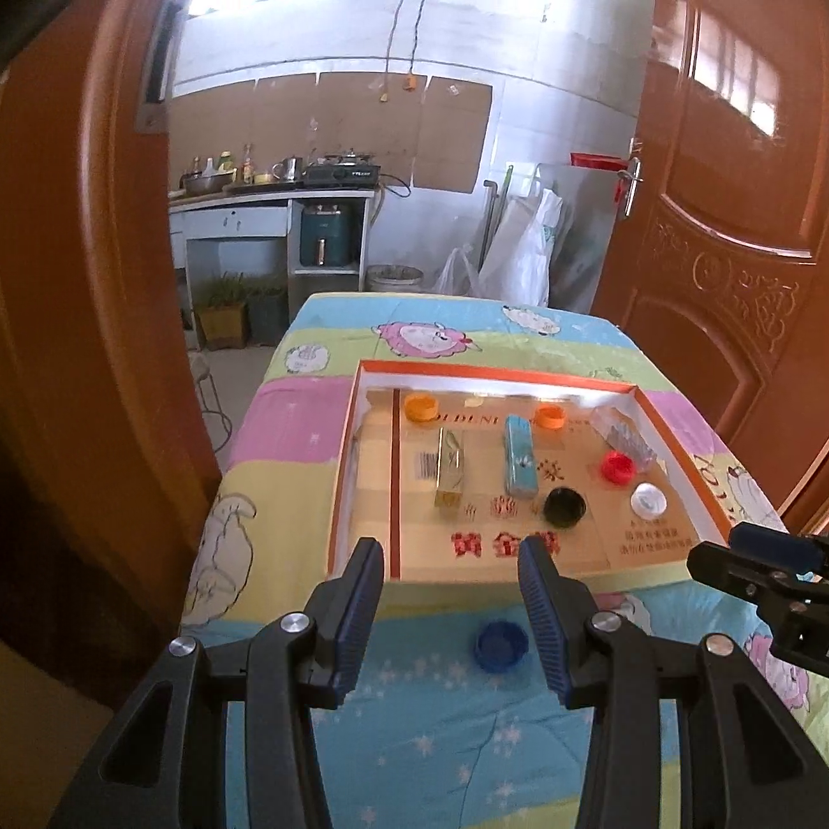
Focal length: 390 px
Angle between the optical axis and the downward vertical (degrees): 53°
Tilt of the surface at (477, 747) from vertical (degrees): 90°
